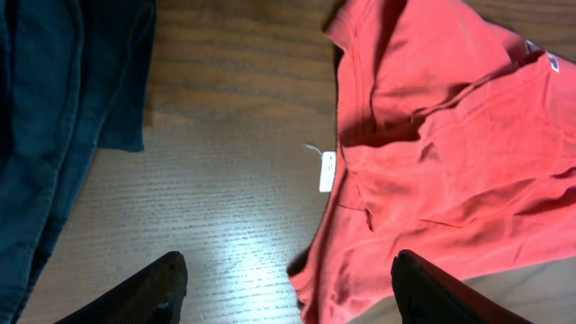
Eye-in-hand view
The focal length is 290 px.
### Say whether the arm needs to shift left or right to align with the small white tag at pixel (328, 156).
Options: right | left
right

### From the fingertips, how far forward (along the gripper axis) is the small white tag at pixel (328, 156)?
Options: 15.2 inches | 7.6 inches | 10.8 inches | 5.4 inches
5.4 inches

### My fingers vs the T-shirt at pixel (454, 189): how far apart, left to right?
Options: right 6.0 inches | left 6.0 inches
right 6.0 inches

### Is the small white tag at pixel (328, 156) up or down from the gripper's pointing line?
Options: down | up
down

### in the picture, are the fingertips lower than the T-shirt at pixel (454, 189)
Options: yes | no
yes

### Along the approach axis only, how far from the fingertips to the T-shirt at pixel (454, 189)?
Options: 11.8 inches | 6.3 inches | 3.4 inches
6.3 inches

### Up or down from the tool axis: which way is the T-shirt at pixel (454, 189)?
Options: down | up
down

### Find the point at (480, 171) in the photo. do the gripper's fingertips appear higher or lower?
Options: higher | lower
lower

